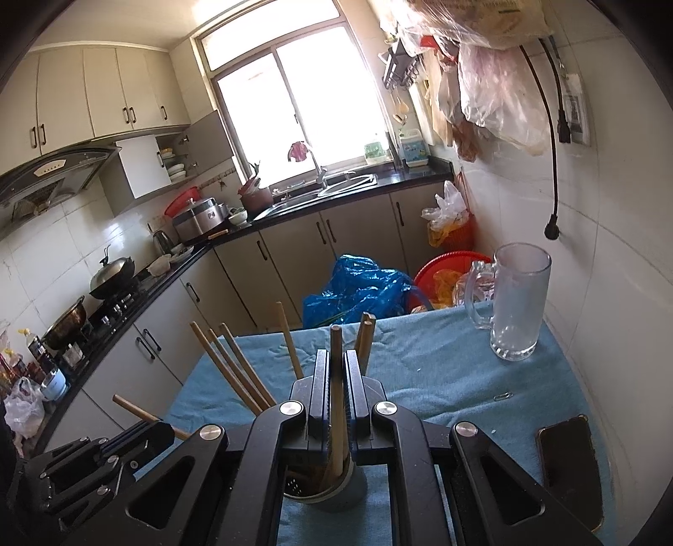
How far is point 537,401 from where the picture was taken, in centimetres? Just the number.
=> 23.4
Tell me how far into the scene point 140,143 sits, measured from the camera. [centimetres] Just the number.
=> 114.6
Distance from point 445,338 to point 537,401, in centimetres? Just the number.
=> 19.2
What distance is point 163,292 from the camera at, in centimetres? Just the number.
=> 109.0
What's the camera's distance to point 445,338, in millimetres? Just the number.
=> 395
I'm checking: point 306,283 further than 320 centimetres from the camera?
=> No.
